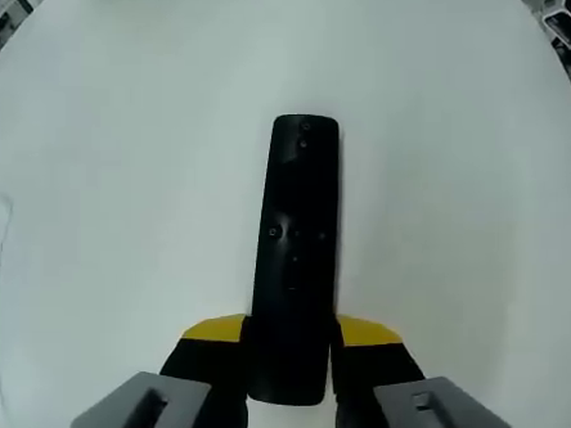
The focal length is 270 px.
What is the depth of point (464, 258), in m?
0.136
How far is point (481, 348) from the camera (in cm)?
11.4
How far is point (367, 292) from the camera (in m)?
0.135
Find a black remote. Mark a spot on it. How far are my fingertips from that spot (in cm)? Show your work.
Where the fingertips would meet: at (286, 282), depth ≈ 12.4 cm
Black remote: at (288, 327), depth ≈ 10.1 cm
Ahead = object depth − fingertip depth = 10.1 − 12.4 = -2.3 cm
Right of the fingertips ≈ 0.1 cm
Down from the fingertips ≈ 1.2 cm
Straight-line distance = √(ahead² + right² + down²) = √((-2.3)² + 0.1² + 1.2²) = 2.6 cm
